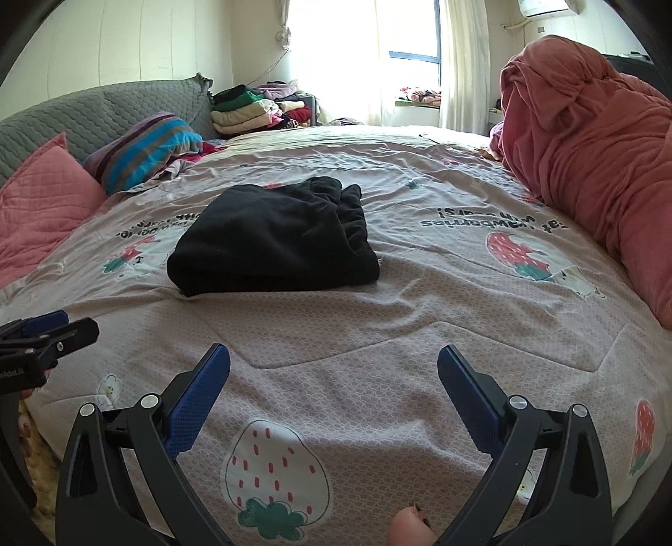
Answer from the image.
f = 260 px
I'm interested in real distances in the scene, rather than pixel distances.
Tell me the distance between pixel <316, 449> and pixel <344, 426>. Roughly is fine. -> ~22 millimetres.
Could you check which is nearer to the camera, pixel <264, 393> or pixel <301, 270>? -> Pixel <264, 393>.
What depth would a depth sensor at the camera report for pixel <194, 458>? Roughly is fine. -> ~106 millimetres.
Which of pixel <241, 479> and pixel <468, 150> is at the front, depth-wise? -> Pixel <241, 479>.
